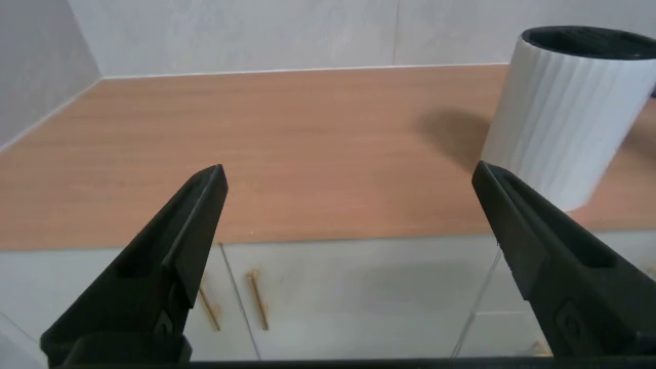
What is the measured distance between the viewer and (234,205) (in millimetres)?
421

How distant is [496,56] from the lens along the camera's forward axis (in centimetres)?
81.7

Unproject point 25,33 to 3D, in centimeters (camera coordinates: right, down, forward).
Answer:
(-56.6, -28.9, 60.8)

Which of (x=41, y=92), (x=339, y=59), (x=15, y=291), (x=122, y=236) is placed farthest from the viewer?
(x=339, y=59)

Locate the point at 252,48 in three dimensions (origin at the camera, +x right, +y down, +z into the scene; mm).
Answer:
(-184, -339, 802)

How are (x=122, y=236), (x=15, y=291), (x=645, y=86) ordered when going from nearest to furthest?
(x=645, y=86), (x=122, y=236), (x=15, y=291)

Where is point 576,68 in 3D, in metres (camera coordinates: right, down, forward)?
(0.234, -0.113, 0.308)

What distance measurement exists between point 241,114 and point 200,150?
138mm

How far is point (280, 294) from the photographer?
0.491 meters

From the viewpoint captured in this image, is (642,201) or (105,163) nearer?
(642,201)

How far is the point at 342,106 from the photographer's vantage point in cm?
65.6

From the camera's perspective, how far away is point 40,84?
2.089ft

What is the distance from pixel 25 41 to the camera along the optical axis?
1.994ft

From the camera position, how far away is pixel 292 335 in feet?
1.914

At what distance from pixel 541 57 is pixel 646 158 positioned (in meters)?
0.318

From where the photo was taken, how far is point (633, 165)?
473 mm

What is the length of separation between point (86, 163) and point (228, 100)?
0.935 ft

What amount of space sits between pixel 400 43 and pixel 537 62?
1.698 ft

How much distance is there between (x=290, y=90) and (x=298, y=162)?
296 mm

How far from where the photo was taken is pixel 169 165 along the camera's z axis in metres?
0.500

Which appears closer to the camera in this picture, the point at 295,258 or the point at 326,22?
the point at 295,258

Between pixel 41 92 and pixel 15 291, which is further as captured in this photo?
pixel 41 92

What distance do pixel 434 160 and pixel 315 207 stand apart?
0.200m
